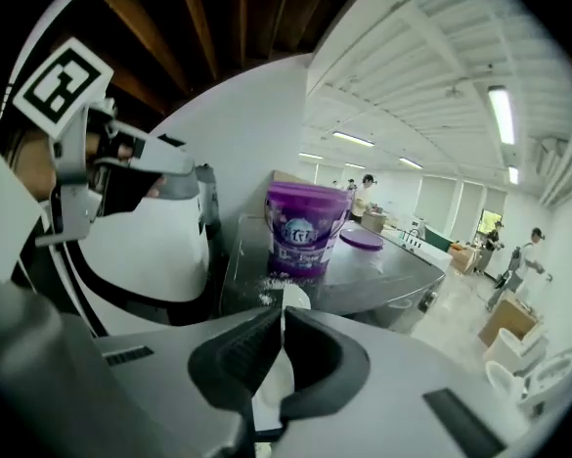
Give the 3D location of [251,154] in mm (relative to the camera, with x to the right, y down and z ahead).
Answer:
(-337, -742, 1357)

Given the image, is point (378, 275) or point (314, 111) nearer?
point (378, 275)

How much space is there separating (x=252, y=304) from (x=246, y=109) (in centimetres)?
162.8

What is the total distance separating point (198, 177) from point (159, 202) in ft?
2.28

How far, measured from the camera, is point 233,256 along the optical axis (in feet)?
1.01

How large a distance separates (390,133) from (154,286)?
4367 millimetres

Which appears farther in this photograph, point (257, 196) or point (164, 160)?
point (257, 196)

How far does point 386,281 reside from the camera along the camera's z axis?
26.7 centimetres

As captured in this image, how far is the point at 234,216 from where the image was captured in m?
1.53

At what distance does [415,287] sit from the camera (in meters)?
0.24

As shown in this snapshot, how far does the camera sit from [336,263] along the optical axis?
0.33 meters

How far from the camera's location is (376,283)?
259 mm

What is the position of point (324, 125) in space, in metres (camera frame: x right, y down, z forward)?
(0.942, -2.573, 3.206)

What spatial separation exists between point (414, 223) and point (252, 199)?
5.51 meters

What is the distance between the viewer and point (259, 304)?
7.51 inches

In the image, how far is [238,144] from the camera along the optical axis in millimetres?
1285

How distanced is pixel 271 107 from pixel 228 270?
1.61 metres

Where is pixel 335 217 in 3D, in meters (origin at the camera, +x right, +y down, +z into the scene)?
(0.082, -0.019, 0.235)

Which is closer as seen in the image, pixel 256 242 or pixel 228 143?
pixel 256 242

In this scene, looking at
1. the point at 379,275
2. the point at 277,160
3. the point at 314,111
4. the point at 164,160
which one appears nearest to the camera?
the point at 164,160

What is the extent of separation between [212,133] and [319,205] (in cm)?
148.8

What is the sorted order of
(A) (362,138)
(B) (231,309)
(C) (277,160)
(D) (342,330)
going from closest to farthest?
(D) (342,330)
(B) (231,309)
(C) (277,160)
(A) (362,138)

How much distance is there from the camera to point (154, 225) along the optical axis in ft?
0.86
